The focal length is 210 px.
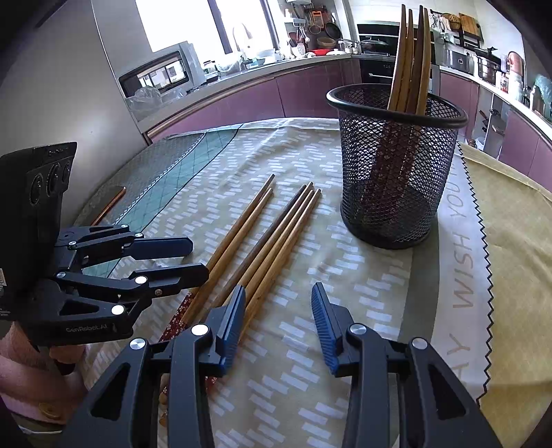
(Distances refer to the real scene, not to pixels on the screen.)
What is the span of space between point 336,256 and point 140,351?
0.129 meters

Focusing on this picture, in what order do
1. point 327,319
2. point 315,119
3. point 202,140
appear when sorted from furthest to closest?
1. point 202,140
2. point 315,119
3. point 327,319

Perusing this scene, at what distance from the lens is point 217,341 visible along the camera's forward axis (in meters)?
0.076

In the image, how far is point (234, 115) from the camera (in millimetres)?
761

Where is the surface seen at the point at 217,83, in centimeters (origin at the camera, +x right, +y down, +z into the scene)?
(-22.7, -59.3, 62.7)

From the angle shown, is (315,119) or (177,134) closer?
(315,119)

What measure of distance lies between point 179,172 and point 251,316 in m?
0.266

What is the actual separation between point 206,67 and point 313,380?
5.329 feet

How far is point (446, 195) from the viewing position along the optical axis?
15.2 centimetres

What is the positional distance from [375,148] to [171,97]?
720 millimetres

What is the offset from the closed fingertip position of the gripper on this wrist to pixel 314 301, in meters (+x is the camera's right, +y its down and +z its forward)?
(0.020, -0.001, -0.015)

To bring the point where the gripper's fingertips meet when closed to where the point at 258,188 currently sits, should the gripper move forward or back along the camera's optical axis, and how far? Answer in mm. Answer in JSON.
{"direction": "forward", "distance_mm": 87}

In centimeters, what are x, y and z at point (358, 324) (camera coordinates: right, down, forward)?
(3.4, 3.6, 7.9)

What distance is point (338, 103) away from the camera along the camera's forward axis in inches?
3.50

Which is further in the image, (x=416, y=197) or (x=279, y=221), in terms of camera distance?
(x=279, y=221)

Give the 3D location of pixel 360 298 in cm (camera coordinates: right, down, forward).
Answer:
(5.1, 3.7, 12.0)

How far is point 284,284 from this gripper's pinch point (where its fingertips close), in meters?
0.012

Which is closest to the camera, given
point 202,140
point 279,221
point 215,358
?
point 215,358

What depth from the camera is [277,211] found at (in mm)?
187

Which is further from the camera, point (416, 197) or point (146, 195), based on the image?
point (146, 195)

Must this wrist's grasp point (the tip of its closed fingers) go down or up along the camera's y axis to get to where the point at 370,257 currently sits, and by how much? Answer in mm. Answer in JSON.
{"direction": "up", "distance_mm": 23}

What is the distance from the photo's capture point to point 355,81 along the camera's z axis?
5.270 feet

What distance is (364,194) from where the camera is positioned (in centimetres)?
12.2

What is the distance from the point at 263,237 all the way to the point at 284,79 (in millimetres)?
1141

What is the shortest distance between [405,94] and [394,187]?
78 mm

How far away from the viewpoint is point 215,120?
27.38 inches

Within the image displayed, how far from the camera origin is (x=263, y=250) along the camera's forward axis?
158mm
